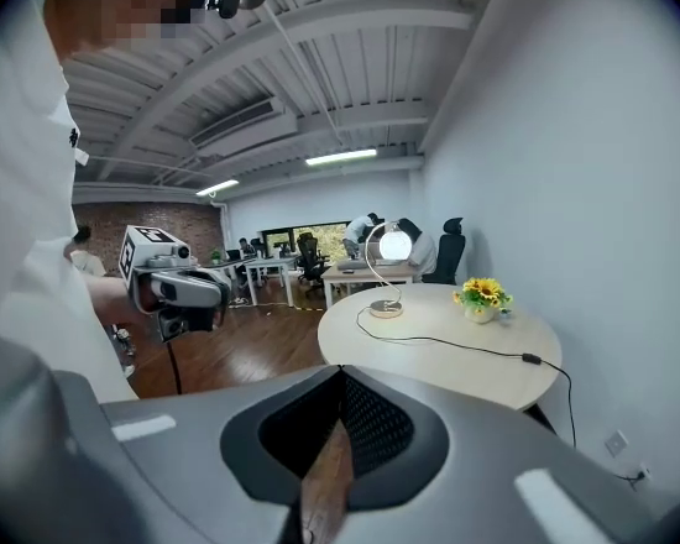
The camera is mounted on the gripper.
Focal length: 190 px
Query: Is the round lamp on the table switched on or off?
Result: It is switched on and glowing white.
Query: Pixel (442, 362) is it farther from camera than pixel (212, 341)? Yes or no?
Result: no
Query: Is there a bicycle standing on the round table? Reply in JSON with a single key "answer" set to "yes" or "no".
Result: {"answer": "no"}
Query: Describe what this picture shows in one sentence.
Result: A wide-angle view from a gripper shows an office with a wooden floor, people near desks in the background, and a round table holding a lit lamp and a small pot of yellow flowers.
Query: If I'm looking through this camera, how far away is the lamp located at (395, 247), in m? Answer in a sentence.
Result: It's 0.70 meters away.
Query: Estimate depth: pixel (293, 207). Report lengths in m. Tell me briefly.
Result: Close to 4.50 meters.
